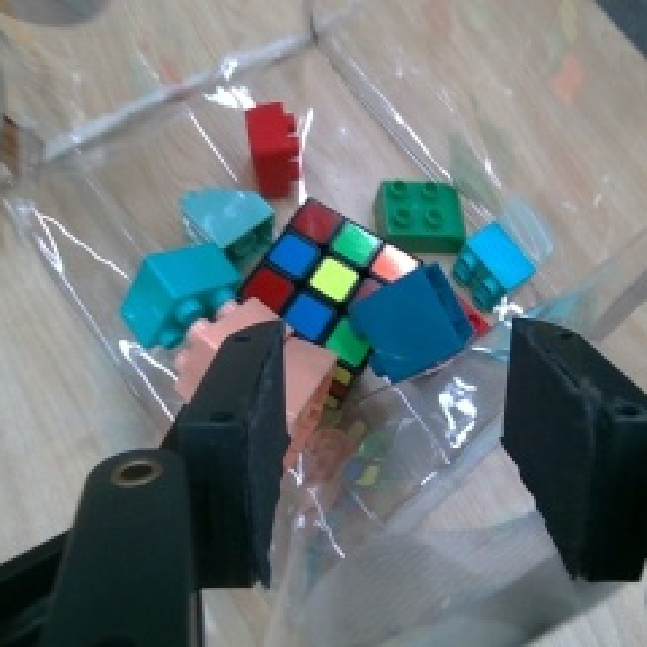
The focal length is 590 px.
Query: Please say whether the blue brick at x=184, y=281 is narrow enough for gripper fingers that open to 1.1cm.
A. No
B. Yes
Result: A.
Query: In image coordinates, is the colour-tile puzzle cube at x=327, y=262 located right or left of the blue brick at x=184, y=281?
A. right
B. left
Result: A.
